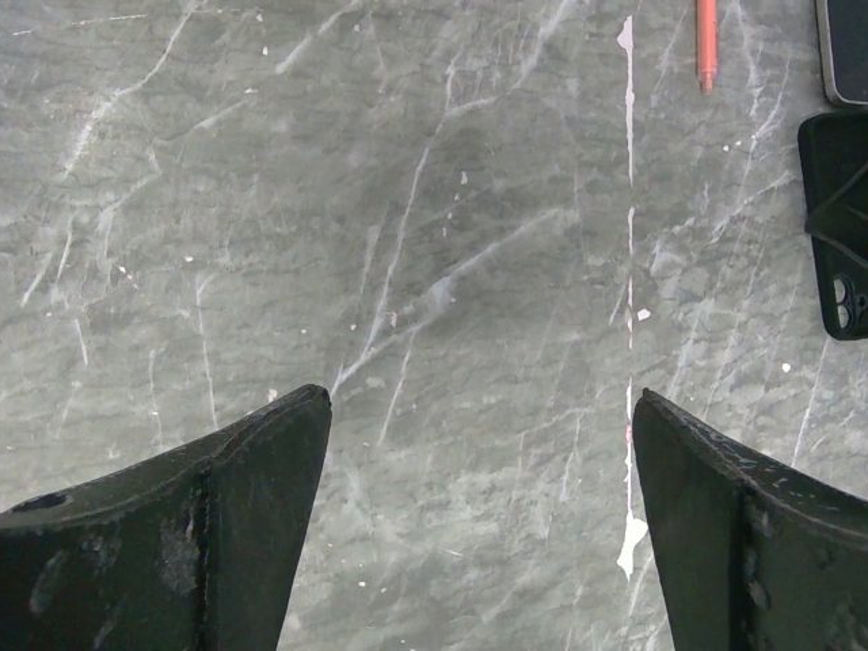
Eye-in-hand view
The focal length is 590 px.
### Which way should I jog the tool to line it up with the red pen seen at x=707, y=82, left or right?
My answer: right.

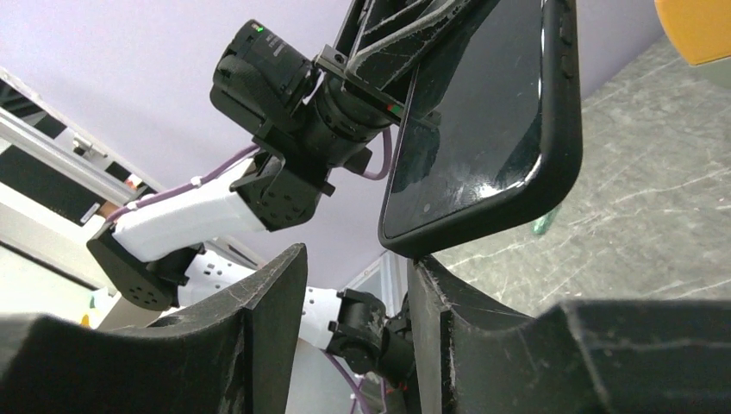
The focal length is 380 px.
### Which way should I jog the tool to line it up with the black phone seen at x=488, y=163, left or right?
My answer: right.

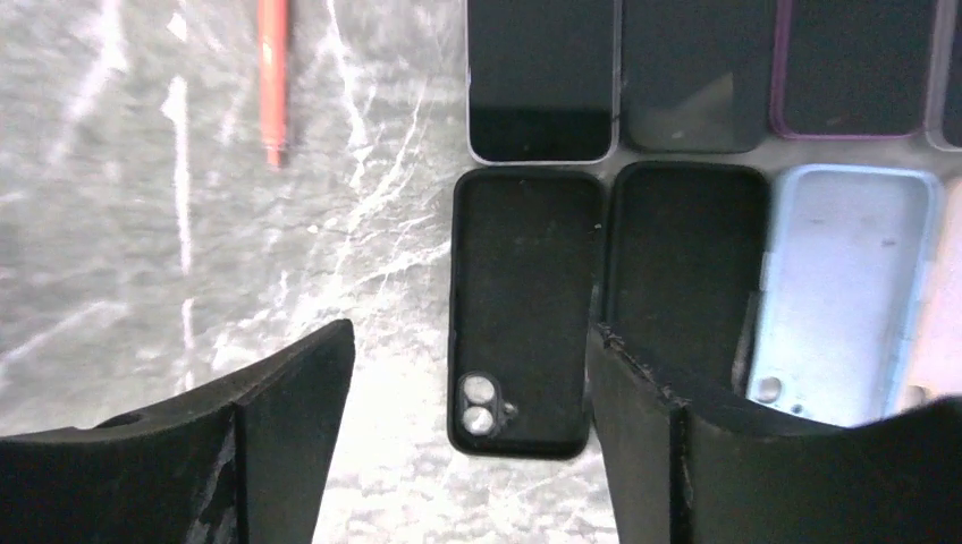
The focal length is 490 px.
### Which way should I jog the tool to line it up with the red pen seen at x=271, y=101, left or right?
My answer: left.

